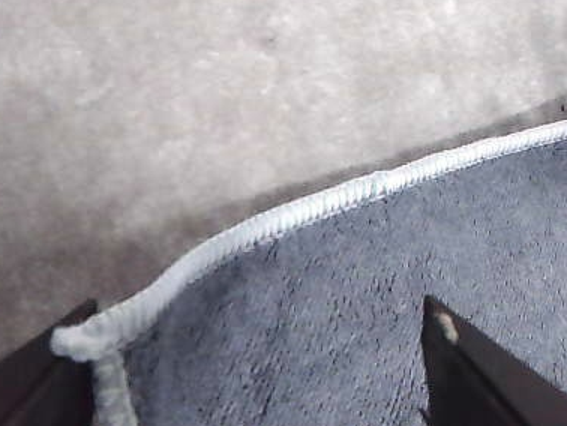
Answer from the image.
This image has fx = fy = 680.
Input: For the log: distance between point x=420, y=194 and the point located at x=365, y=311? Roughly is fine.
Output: They're about 0.04 m apart.
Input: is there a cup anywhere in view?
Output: No, no cup visible.
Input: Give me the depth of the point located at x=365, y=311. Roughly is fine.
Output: I'd estimate 0.18 m.
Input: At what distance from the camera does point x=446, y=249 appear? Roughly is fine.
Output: The camera is 0.20 m from point x=446, y=249.
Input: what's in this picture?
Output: A close-up of a grey-blue fabric piece with a white stitched edge on a pale mottled surface, with dark gripper fingers at the bottom corners.
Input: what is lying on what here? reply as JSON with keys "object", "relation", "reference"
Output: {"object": "grey-blue fabric", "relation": "on", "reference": "pale mottled surface"}
